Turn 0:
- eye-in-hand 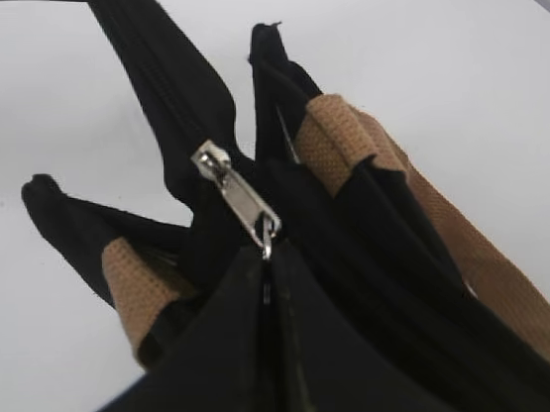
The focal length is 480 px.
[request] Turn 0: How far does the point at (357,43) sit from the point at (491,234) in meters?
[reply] 0.190 meters
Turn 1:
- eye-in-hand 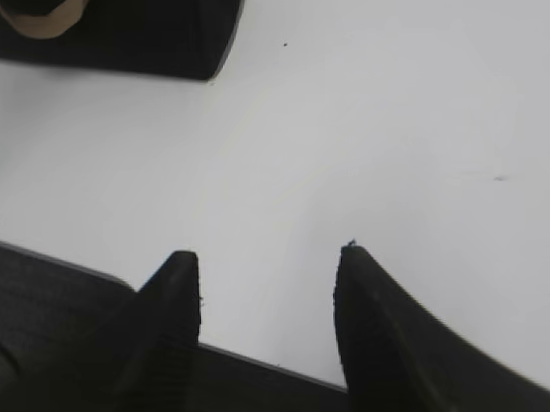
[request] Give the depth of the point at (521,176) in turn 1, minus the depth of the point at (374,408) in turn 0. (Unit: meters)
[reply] 0.319 meters
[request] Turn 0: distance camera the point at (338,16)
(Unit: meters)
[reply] 0.422 meters
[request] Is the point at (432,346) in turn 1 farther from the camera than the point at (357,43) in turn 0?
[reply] no
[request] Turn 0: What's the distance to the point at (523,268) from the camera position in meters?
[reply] 0.327 meters
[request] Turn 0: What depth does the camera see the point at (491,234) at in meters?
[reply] 0.338 meters
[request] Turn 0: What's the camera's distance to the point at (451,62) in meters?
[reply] 0.394 meters
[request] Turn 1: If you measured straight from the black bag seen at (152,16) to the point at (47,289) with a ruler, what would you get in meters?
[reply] 0.916 meters
